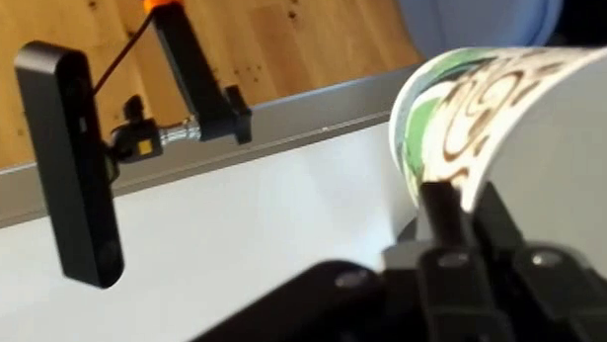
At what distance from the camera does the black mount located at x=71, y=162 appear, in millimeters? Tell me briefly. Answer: The black mount located at x=71, y=162 lies at roughly 447 millimeters from the camera.
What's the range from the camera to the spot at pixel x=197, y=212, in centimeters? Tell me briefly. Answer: Along the camera's viewing axis, the spot at pixel x=197, y=212 is 174.1 centimeters out.
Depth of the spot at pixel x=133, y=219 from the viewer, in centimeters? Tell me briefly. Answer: The range from the camera to the spot at pixel x=133, y=219 is 170.8 centimeters.
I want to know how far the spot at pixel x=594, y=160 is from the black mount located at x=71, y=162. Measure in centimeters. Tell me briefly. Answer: Straight-line distance, the spot at pixel x=594, y=160 to the black mount located at x=71, y=162: 32.9 centimeters.
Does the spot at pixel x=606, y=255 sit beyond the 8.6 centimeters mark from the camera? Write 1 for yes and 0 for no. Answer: 1
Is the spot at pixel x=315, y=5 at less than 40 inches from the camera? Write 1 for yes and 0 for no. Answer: 0
